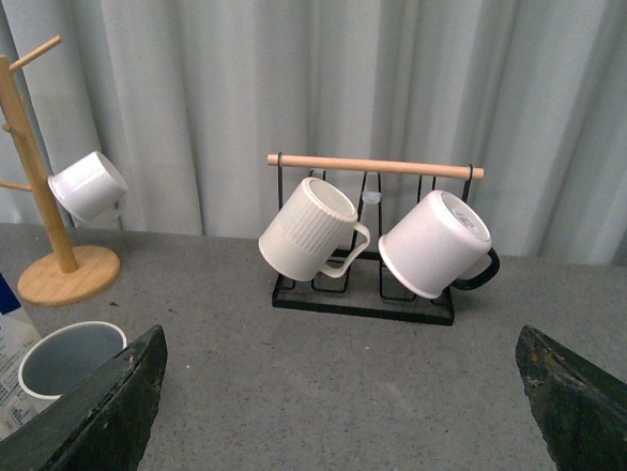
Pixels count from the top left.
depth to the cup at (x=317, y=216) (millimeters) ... 453
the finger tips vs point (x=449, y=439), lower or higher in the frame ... higher
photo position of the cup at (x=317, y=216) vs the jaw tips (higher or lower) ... higher
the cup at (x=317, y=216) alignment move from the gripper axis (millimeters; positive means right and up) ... [11, -135]
